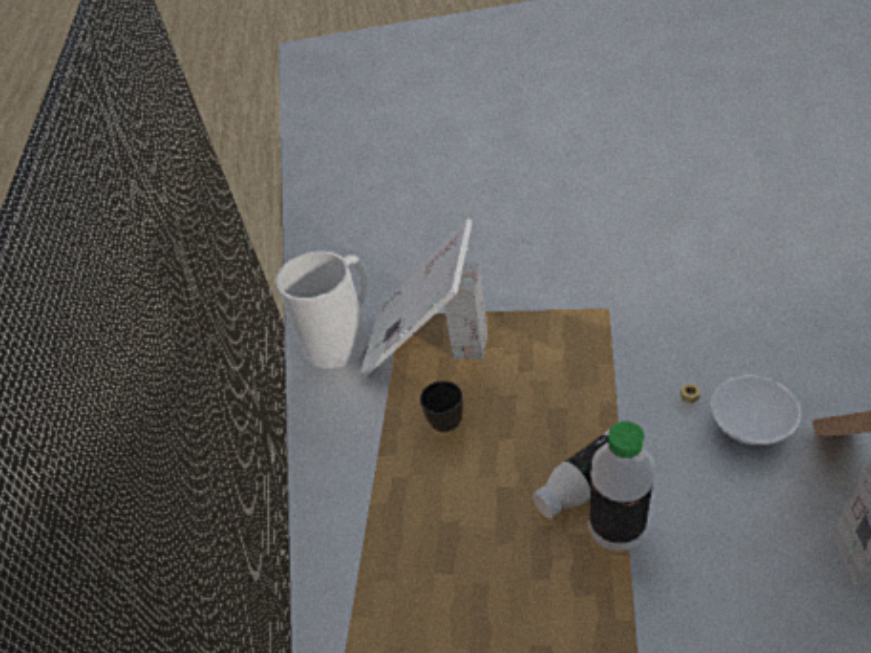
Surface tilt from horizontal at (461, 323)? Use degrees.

90

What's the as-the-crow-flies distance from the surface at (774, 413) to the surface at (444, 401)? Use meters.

0.364

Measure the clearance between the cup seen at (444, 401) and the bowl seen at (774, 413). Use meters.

0.266

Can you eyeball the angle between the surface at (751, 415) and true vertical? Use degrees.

89

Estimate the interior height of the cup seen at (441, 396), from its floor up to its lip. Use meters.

0.037

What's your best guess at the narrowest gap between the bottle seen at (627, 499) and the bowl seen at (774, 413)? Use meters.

0.125

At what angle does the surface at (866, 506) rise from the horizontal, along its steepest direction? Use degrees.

90

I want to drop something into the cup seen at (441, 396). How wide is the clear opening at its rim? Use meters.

0.044

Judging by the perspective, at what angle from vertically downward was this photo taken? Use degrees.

46

